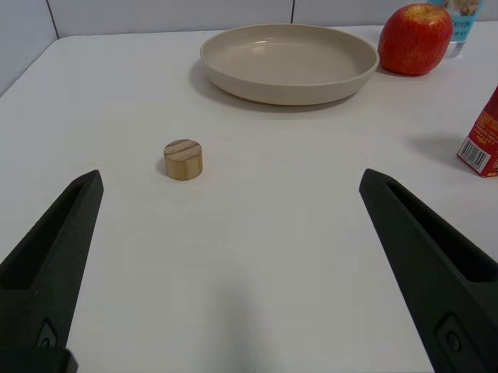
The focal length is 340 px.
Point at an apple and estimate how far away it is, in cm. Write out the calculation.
Location: (416, 33)
Endpoints: (382, 31), (447, 47)
Size in pixels = sqrt((447 - 382)**2 + (47 - 31)**2) = 67 px
True size ~ 7.6 cm
Depth = focal length * true size / size in pixels = 340 * 7.6 / 67 = 38.6 cm
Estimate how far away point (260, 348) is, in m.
0.18
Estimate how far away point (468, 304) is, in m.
0.07
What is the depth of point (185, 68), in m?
0.46
